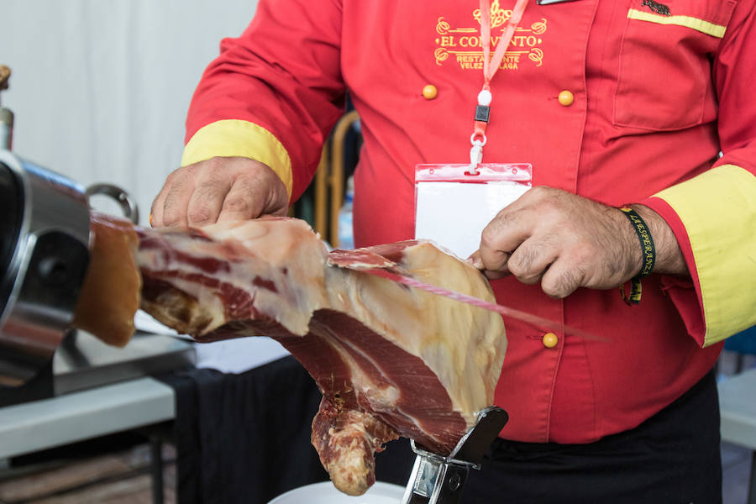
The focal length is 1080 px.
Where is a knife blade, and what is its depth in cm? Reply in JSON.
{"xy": [407, 280], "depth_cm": 88.0}
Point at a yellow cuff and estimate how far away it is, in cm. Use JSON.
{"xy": [239, 146], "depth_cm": 112.6}
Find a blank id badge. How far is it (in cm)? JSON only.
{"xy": [464, 201], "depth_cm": 112.2}
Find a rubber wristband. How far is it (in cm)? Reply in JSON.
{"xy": [647, 256], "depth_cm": 102.1}
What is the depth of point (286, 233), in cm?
88.3
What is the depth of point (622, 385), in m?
1.151
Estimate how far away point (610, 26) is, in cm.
110.5
